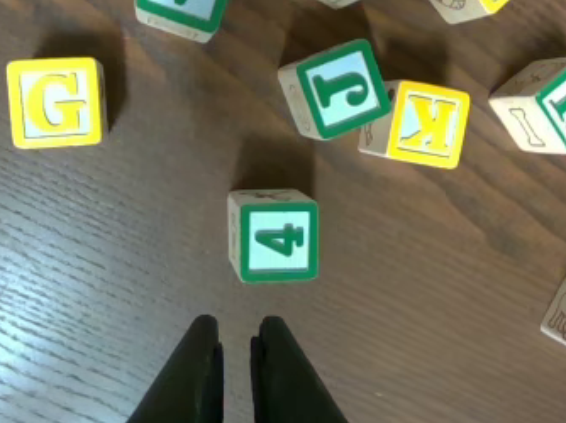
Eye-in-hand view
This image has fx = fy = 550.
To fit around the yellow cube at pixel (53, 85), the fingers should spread three centimetres.
